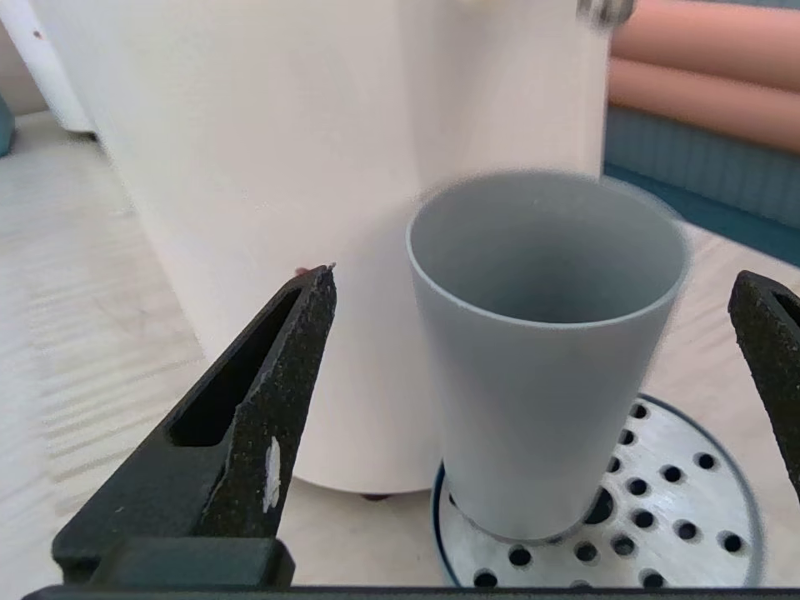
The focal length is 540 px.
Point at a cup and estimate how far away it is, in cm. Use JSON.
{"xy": [550, 248], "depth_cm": 19.7}
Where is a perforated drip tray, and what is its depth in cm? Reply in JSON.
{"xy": [668, 534], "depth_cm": 20.9}
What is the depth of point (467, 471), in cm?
19.6
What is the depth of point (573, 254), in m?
0.195
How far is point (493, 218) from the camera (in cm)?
18.9
